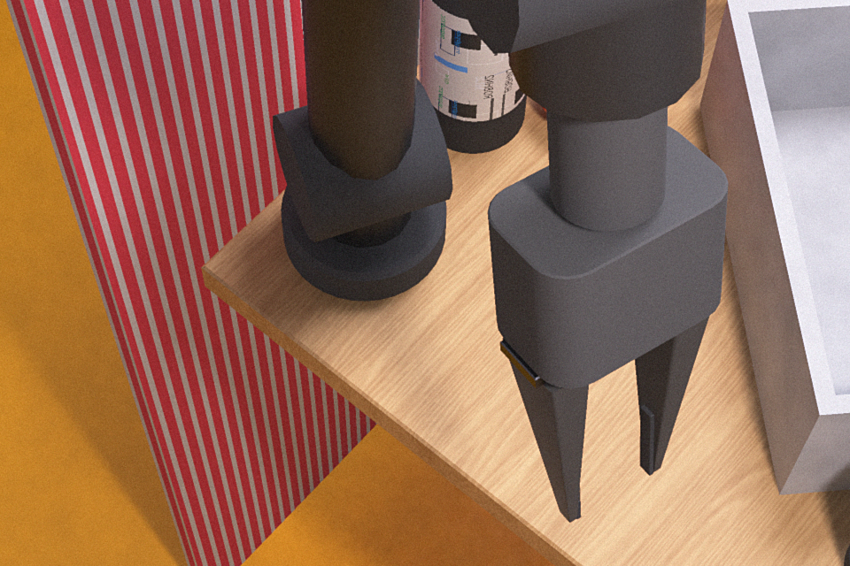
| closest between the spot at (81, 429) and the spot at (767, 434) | spot at (767, 434) |
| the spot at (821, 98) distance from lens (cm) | 120.8 |
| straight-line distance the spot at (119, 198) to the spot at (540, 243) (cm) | 68.2 |
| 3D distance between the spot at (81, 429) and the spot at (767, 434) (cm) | 114.3 |
